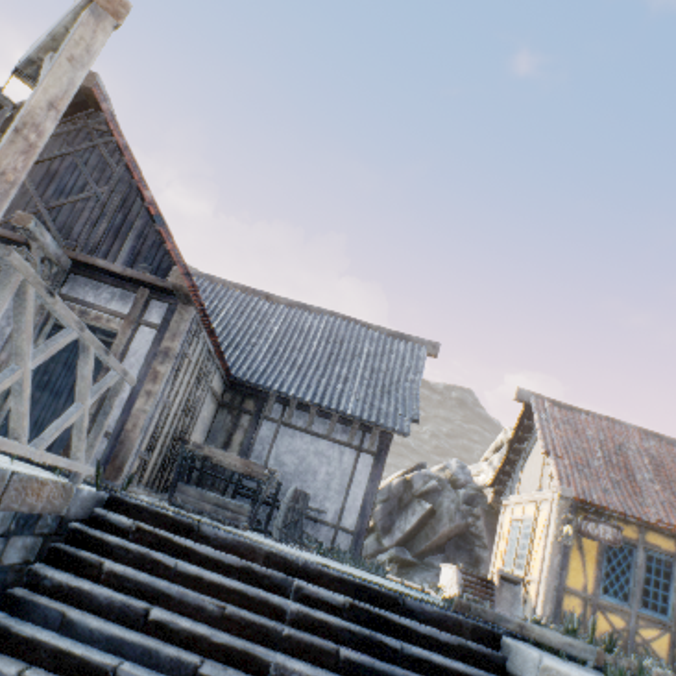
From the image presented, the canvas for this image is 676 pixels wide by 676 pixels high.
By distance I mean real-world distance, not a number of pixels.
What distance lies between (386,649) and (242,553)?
1.70 meters

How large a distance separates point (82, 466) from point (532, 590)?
40.1 feet

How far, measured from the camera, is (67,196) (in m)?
9.48

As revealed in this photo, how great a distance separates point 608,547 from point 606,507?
972mm

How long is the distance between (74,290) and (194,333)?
2.04m

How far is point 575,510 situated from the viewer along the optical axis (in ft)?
47.2

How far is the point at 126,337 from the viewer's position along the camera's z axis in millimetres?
9046

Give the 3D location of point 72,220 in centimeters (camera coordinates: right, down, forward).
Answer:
(-438, -194, 935)

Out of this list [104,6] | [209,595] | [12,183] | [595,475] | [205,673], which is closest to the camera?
[12,183]

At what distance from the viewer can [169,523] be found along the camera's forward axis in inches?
252

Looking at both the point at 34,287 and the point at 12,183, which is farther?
the point at 34,287

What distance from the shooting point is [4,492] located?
164 inches

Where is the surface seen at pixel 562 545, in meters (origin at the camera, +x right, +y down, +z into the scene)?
(5.03, 4.66, 14.17)

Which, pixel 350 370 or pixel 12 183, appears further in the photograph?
pixel 350 370

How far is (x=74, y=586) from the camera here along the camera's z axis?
5256mm

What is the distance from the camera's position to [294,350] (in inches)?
593

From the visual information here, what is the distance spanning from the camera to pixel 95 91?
30.7 feet

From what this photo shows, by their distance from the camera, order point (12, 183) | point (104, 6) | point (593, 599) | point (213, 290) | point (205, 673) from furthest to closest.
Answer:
point (213, 290)
point (593, 599)
point (205, 673)
point (104, 6)
point (12, 183)

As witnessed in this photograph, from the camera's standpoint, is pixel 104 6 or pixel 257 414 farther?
pixel 257 414

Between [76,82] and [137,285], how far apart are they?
20.2 ft

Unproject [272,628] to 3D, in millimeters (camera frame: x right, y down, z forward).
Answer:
(-616, 2593, 5509)

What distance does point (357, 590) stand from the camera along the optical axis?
6358 mm

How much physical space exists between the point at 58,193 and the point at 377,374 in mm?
8557
